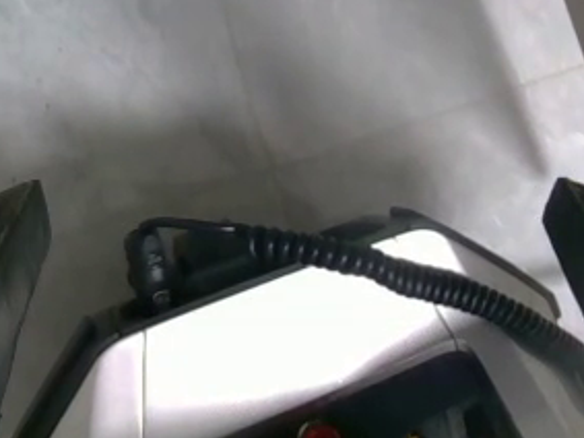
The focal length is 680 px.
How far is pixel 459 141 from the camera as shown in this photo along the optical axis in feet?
2.455

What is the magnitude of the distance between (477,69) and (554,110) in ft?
0.375

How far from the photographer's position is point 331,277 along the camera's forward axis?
432 mm

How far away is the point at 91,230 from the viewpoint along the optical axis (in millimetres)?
620

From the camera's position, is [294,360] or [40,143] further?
[40,143]

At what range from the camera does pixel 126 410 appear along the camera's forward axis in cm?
40.6

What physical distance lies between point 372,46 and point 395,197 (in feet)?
0.516

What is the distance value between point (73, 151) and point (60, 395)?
26.4 centimetres

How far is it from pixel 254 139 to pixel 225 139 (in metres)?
0.029

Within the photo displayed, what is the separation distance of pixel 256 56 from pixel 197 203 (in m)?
0.152

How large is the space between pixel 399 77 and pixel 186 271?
37.0 cm

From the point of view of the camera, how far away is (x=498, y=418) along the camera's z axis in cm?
53.2

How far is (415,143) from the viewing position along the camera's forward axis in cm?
72.9

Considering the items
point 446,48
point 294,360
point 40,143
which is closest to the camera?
point 294,360

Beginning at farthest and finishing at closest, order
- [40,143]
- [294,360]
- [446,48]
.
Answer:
[446,48] → [40,143] → [294,360]

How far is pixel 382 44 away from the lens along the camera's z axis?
70.1 centimetres

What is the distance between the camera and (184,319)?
407 mm

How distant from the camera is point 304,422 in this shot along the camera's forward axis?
0.450 meters

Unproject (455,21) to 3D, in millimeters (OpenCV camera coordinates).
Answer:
(169, -207, 728)

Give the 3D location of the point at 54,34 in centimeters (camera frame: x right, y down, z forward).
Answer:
(-20.9, -16.2, 58.2)

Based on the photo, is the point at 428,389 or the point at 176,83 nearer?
the point at 428,389

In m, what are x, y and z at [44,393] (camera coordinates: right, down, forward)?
(-0.159, 0.111, 0.421)

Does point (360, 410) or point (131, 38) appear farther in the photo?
point (131, 38)
